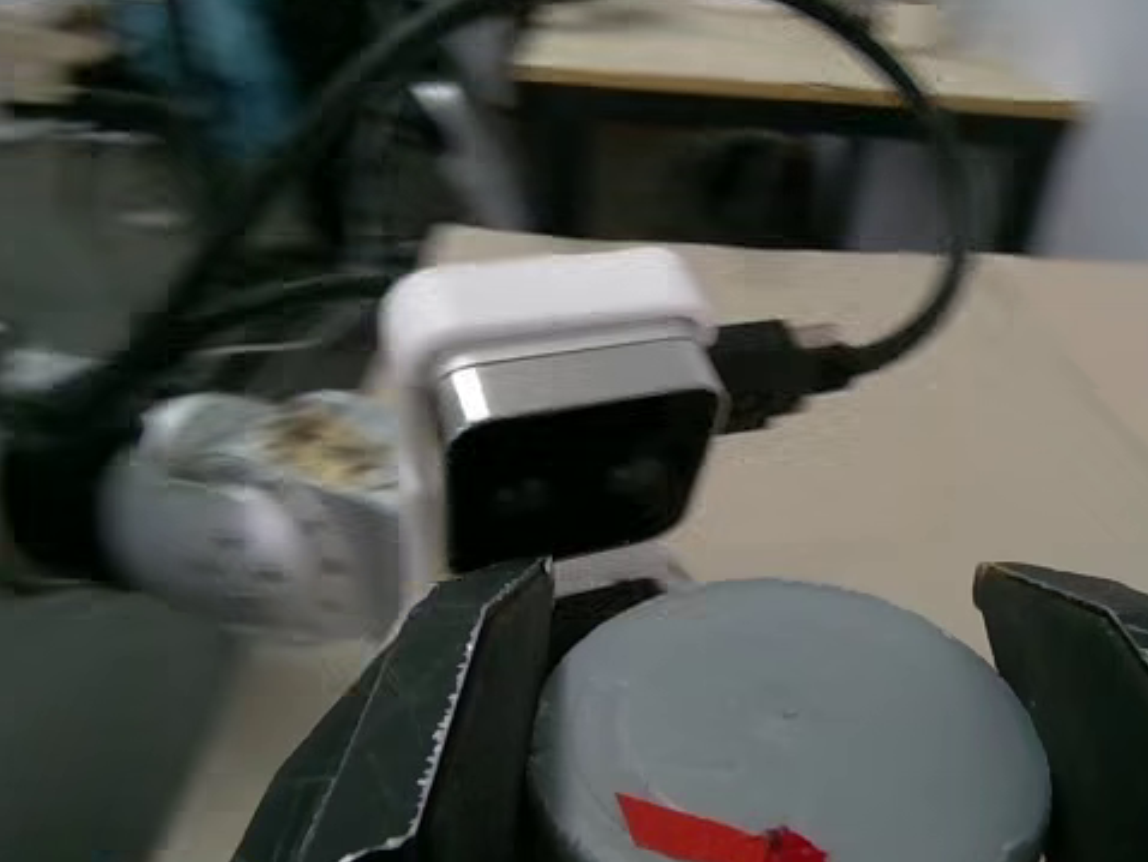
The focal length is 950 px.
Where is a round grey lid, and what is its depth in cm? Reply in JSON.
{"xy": [757, 707], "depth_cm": 8.5}
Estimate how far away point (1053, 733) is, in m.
0.09
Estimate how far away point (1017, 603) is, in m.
0.10
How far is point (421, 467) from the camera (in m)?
0.14
